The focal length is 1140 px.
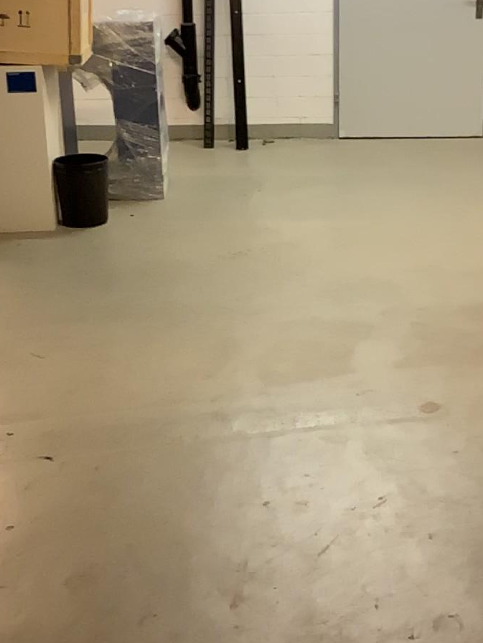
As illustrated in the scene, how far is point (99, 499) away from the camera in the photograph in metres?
3.34

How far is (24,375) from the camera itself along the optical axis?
4188mm

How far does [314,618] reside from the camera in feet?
9.06

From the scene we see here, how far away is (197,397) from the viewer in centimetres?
398

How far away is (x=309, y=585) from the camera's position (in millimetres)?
2891

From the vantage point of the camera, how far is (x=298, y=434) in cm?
368

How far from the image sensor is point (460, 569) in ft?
9.58

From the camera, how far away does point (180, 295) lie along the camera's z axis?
4.97m
